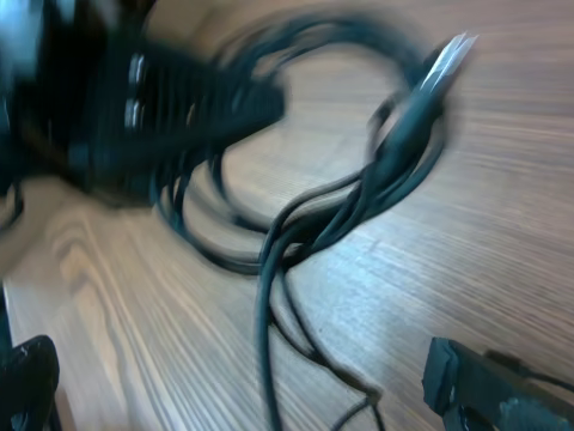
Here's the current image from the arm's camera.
Query: How far away does the point at 274,133 sit from the point where this was shot in cm?
Result: 49.5
Query: Compute the depth of the point at 213,246 in camera coordinates. Measure in cm.
Result: 44.7
Query: So how far is the point at 133,408 from the point at 93,182 in cm?
Result: 32.4
